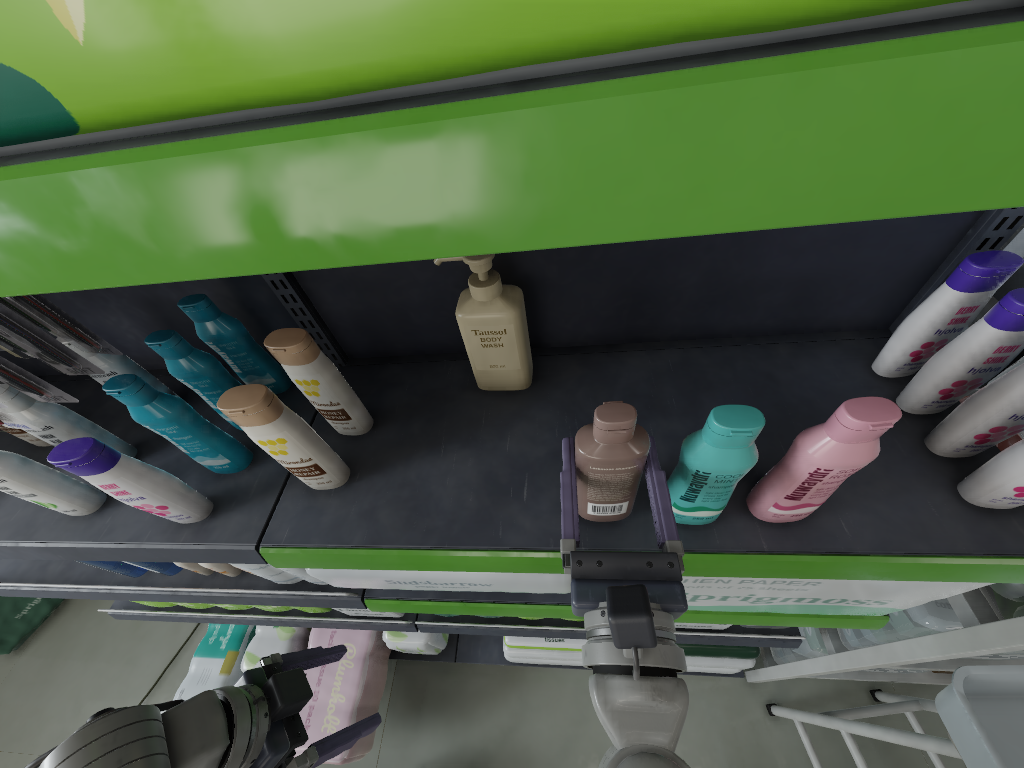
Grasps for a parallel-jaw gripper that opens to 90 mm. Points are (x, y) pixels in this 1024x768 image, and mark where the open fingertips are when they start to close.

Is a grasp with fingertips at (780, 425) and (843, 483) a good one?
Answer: No

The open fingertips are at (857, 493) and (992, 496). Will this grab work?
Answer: No

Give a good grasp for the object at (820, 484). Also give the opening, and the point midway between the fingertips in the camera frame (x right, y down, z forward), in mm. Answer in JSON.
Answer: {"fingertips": [[818, 412], [880, 454]], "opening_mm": 50, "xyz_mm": [274, 40, 321]}

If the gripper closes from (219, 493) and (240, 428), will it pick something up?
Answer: No

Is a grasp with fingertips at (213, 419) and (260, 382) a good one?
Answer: No

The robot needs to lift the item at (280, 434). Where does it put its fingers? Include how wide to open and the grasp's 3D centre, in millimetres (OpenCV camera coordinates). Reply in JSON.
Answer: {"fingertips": [[241, 445], [280, 388]], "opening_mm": 75, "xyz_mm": [-268, 34, 420]}

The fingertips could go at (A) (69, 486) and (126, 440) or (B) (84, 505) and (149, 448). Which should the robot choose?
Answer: A

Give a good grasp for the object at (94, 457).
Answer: [[84, 487], [115, 444]]

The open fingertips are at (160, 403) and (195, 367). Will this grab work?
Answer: No

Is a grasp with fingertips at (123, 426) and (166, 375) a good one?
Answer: Yes

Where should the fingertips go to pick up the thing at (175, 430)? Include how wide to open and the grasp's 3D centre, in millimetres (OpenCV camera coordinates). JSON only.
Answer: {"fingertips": [[121, 421], [167, 380]], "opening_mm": 61, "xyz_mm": [-427, 19, 457]}

